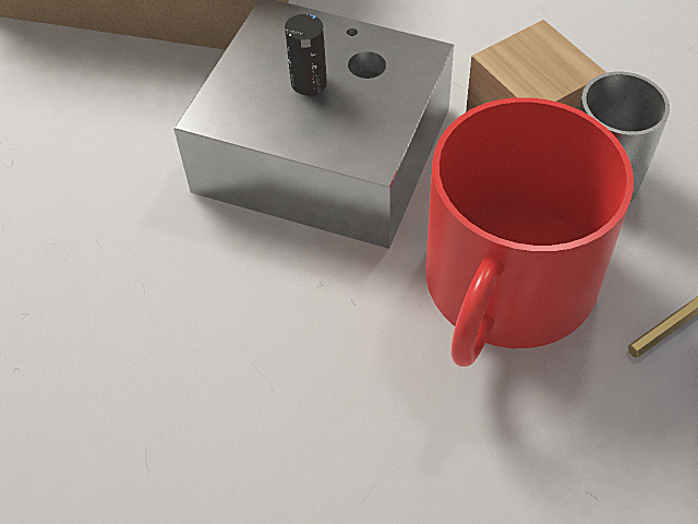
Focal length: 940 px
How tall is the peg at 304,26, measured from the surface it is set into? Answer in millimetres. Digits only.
37

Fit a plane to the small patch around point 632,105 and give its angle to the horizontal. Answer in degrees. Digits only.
89

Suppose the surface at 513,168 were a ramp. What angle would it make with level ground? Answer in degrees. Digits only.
90

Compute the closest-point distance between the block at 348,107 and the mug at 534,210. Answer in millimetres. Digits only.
20

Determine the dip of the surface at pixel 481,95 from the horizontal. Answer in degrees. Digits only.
90

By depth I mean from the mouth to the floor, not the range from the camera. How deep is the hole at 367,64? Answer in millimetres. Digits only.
14

